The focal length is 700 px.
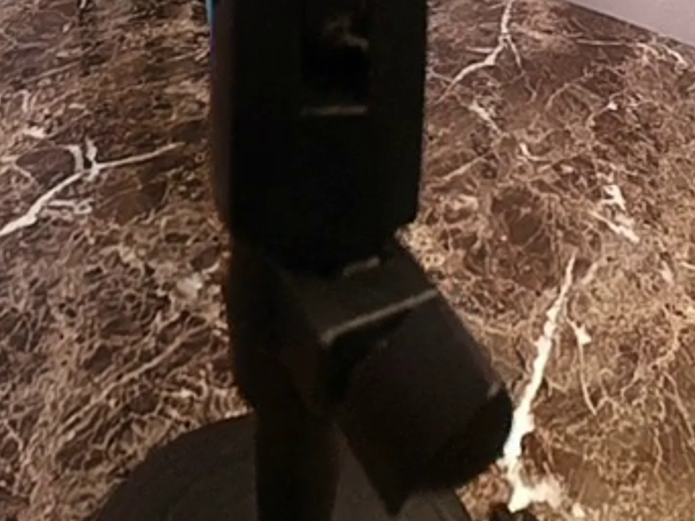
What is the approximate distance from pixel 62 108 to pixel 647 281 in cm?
30.7

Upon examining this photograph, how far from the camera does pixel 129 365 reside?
0.24 metres

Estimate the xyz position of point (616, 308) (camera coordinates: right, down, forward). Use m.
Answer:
(0.115, 0.022, 0.284)

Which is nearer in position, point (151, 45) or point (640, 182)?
point (640, 182)

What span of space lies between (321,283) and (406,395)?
0.01 m

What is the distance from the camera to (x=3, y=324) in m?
0.24

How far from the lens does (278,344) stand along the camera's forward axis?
3.17 inches

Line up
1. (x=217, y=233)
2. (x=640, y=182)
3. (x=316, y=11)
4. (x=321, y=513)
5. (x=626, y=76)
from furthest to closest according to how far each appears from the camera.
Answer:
(x=626, y=76) → (x=640, y=182) → (x=217, y=233) → (x=321, y=513) → (x=316, y=11)

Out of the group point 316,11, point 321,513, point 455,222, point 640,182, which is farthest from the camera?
point 640,182

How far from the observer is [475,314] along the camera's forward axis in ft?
0.90

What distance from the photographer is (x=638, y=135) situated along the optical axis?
38.8 cm

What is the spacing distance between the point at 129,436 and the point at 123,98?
0.691 feet

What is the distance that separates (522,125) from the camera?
1.250ft

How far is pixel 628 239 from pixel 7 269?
0.28 meters

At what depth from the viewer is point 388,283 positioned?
0.07 m

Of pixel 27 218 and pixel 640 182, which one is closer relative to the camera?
pixel 27 218

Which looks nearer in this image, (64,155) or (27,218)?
(27,218)

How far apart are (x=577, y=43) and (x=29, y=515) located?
452 millimetres

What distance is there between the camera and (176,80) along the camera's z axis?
378 mm

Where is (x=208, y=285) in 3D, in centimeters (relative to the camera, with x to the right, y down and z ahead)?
(-5.4, 1.0, 27.0)

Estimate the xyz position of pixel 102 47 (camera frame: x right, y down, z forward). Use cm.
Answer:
(-15.0, -13.1, 40.0)

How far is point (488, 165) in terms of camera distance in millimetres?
348

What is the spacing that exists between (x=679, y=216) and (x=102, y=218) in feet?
0.92
